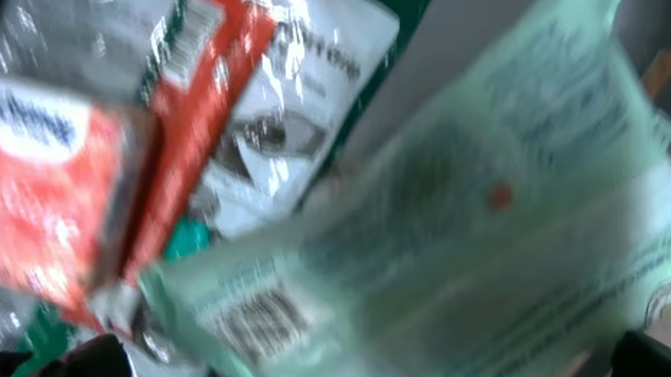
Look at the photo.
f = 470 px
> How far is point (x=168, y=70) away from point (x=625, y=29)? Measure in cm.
roughly 18.1 centimetres
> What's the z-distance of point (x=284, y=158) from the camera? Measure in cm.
roughly 19.1 centimetres
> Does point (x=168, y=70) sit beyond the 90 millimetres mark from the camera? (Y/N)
Y
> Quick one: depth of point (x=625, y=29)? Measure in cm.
roughly 17.9 centimetres
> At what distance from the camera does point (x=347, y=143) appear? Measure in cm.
roughly 19.6 centimetres
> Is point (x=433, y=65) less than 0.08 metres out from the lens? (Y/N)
N
